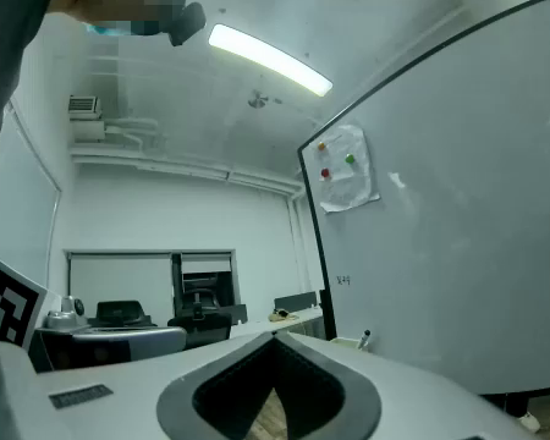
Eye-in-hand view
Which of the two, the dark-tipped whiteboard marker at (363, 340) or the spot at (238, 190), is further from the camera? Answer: spot at (238, 190)
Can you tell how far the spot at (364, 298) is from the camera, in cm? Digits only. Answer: 45.6
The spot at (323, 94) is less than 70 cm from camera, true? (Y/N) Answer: N
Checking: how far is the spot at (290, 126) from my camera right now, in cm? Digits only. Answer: 278.4
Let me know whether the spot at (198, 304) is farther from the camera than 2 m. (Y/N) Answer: N
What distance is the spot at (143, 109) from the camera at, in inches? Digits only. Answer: 73.8
